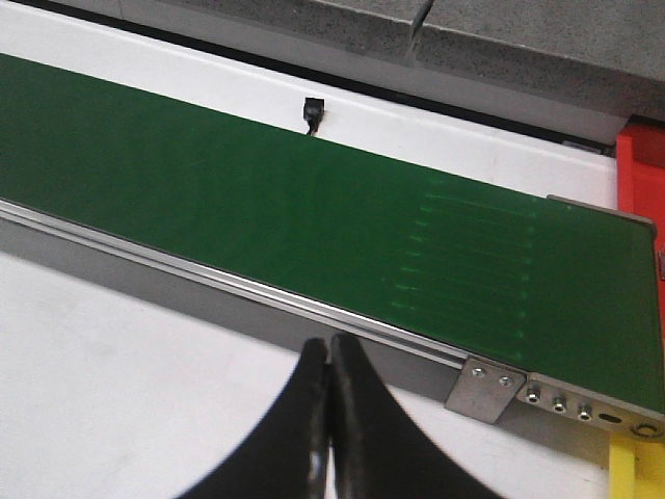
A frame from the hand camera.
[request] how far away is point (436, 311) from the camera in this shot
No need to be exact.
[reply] Its depth is about 31 cm.
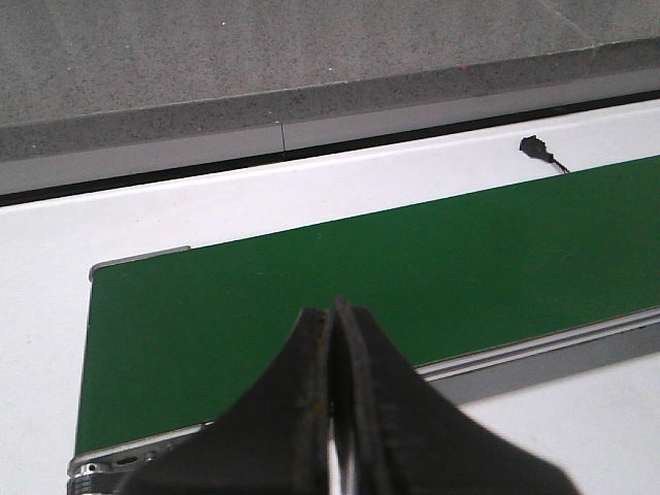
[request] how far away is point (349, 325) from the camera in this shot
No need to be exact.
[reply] Its depth is about 11 cm.
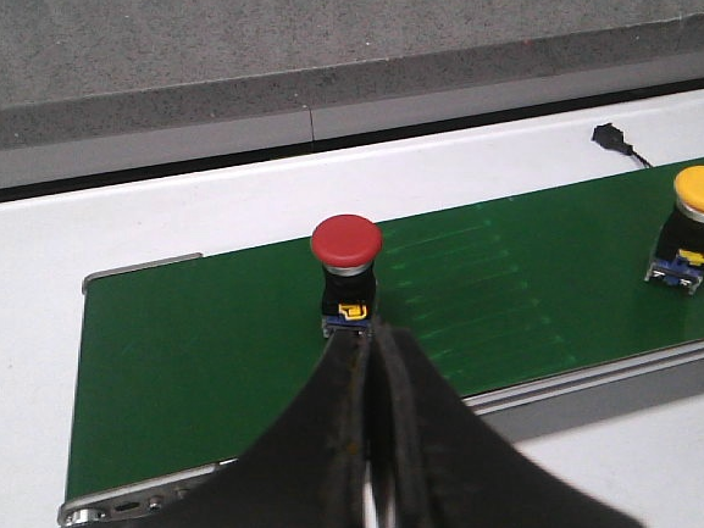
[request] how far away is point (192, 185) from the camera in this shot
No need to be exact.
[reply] Its depth is about 57 cm.
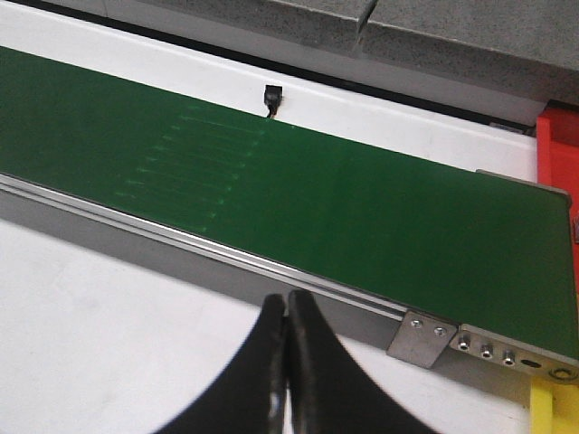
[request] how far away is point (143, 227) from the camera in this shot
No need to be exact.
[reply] Its depth is about 33 cm.
